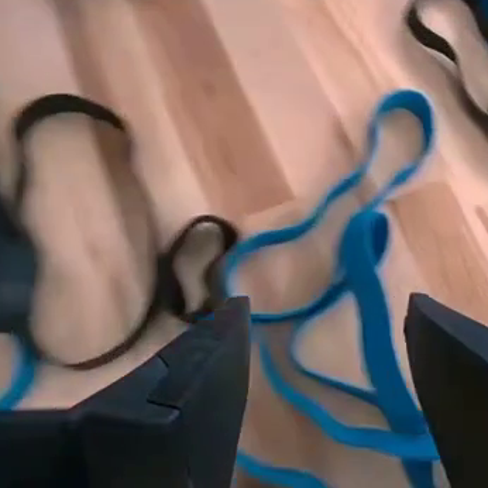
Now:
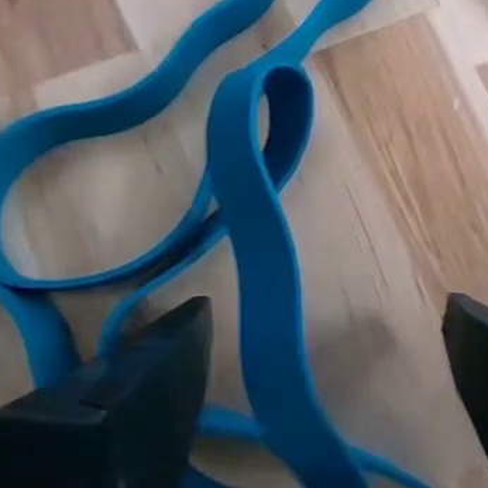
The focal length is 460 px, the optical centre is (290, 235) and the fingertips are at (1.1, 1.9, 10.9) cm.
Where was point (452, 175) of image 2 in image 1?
[463, 268]
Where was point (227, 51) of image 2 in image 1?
[341, 203]
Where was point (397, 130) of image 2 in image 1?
[431, 243]
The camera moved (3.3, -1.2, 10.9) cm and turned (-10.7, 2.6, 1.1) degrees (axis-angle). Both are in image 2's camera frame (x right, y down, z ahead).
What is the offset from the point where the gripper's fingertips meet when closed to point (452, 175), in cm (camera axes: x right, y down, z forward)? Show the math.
In image 1: (463, 268)
Lens distortion: small, but the shift is too small to rely on once the turn is undone
Depth by eye ≈ 12.7 cm
Right of the camera = (x - centre x) · depth / focal length = (452 - 290) · 12.7 / 460 = 4.5 cm
Down from the camera = (y - centre y) · depth / focal length = (175 - 235) · 12.7 / 460 = -1.7 cm
From the fingertips = (right, down, depth) - fingertips = (4.5, -1.7, 12.7) - (1.1, 1.9, 10.9) = (3.4, -3.6, 1.8) cm
Between the fingers? no
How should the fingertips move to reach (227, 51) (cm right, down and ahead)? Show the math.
In image 1: (341, 203)
Lens distortion: small
Corrected for the turn = (341, 203) rotated by (10.7, -2.6, -1.1) degrees = (320, 114)
Disparity in x = 320 - 227 = 93 px
Pixels from centre = 320 - 290 = 30 px
Depth = (focal length · move right - pixels from centre · move ahead) / disparity = (460 · 3.3 - 30 · 10.9) / 93 = (1518 - 327) / 93 = 1191 / 93 = 12.8 cm
Right of the camera = (x - centre x) · depth / focal length = (227 - 290) · 12.8 / 460 = -1.8 cm
Down from the camera = (y - centre y) · depth / focal length = (51 - 235) · 12.8 / 460 = -5.1 cm
From the fingertips = (right, down, depth) - fingertips = (-1.8, -5.1, 12.8) - (1.1, 1.9, 10.9) = (-2.9, -7.0, 1.9) cm
Between the fingers? no
